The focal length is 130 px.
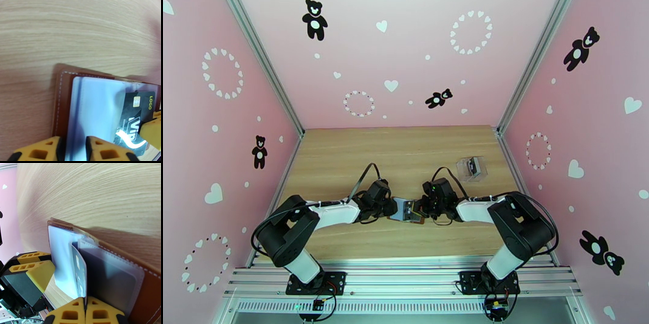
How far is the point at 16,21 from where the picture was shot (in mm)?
71

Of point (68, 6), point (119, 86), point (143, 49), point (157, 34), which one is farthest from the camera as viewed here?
point (157, 34)

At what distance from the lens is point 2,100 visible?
7.0cm

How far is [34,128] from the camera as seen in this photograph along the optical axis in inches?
3.27

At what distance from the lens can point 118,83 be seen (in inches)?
4.32

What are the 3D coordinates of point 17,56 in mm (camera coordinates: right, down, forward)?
(-42, -16, 74)

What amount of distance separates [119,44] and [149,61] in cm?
7.1

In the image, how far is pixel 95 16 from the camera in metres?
0.10

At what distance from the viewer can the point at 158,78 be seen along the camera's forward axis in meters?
0.18

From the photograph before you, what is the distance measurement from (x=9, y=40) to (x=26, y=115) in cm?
5.4

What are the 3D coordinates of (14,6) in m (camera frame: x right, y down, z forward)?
(-0.047, -0.054, 0.069)

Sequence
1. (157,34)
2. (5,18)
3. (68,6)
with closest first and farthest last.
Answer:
(5,18) → (68,6) → (157,34)

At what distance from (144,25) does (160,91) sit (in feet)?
0.33

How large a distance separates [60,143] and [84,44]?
0.08m

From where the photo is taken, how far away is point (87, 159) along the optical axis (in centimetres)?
8.1

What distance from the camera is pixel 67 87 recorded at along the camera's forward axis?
90 mm

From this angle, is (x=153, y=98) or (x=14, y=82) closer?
(x=14, y=82)

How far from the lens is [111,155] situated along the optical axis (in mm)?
71

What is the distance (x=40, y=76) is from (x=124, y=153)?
0.08 meters

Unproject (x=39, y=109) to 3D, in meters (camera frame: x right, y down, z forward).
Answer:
(-0.029, 0.021, 0.084)

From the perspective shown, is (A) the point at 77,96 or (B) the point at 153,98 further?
(B) the point at 153,98
